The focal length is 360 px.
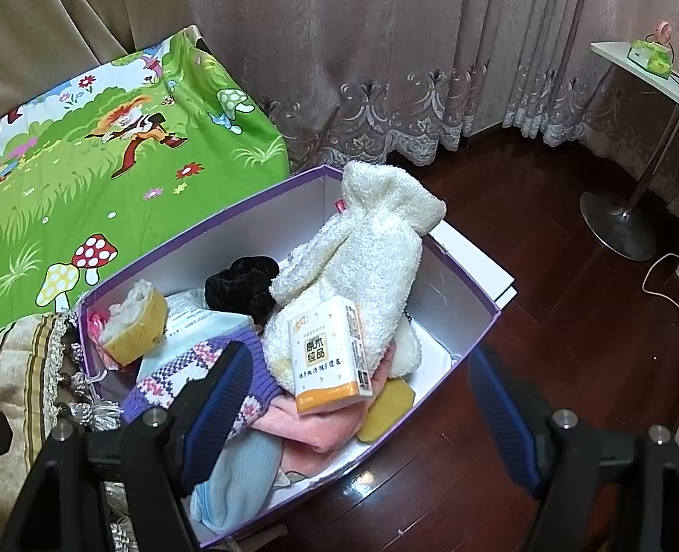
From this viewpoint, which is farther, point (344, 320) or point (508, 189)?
point (508, 189)

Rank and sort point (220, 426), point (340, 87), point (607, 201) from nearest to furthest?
point (220, 426)
point (340, 87)
point (607, 201)

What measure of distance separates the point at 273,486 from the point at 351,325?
0.168m

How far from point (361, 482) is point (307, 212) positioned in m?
0.641

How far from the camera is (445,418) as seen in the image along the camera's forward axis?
805 millimetres

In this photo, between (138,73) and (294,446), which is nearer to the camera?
(294,446)

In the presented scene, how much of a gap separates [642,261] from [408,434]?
1.157 meters

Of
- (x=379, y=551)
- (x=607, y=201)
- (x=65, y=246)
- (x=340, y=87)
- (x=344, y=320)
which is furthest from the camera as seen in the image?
(x=607, y=201)

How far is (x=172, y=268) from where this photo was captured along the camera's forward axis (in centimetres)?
32.7

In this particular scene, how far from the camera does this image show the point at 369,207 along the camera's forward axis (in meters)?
0.276

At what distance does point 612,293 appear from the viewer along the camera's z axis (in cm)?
98.1

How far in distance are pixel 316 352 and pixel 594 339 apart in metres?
1.051

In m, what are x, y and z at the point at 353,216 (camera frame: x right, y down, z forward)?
(0.011, -0.048, 0.285)

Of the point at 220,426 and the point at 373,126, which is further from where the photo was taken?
the point at 373,126

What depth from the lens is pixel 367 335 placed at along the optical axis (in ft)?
0.811

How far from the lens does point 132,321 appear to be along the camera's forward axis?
0.766ft

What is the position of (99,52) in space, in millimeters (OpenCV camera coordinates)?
(-549, -477, 537)

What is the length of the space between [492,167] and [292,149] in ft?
2.935

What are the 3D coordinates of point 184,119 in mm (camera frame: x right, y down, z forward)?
(-240, -233, 468)

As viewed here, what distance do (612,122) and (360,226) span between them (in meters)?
1.654

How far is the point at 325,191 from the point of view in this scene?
396 mm

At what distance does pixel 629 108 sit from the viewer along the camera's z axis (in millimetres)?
1049

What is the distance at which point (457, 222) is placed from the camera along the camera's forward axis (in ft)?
3.867
